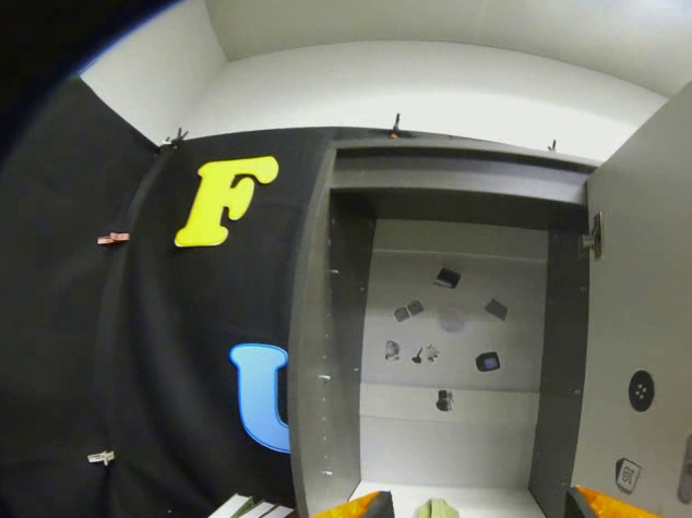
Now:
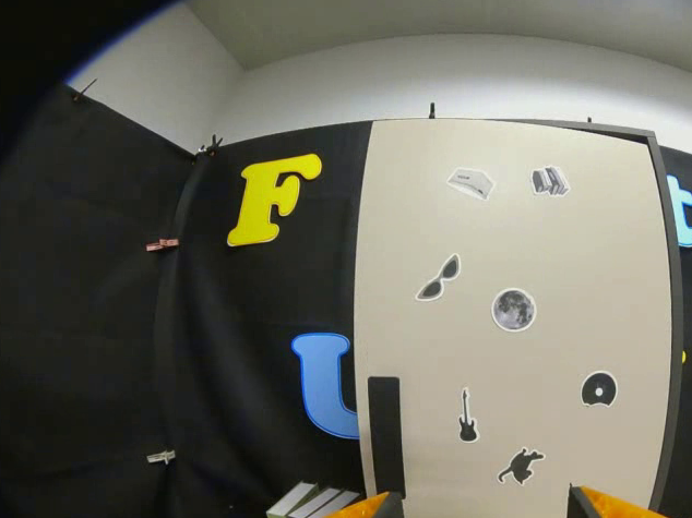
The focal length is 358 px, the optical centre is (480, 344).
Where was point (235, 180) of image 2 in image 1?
[191, 177]
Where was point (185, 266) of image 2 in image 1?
[132, 263]
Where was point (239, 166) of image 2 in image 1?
[197, 163]
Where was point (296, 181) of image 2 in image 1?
[250, 184]
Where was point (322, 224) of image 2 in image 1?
[270, 230]
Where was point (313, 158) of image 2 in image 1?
[270, 161]
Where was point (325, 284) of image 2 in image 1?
[268, 293]
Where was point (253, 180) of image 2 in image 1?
[209, 179]
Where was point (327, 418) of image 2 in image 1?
[262, 430]
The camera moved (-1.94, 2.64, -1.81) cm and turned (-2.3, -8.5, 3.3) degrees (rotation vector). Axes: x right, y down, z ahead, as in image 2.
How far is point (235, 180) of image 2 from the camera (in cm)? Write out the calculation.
In image 1: (191, 177)
Lens distortion: too large to triangulate
Depth ≈ 80.3 cm
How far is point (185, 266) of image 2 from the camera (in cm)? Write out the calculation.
In image 1: (132, 263)
Lens distortion: too large to triangulate
Depth ≈ 76.6 cm
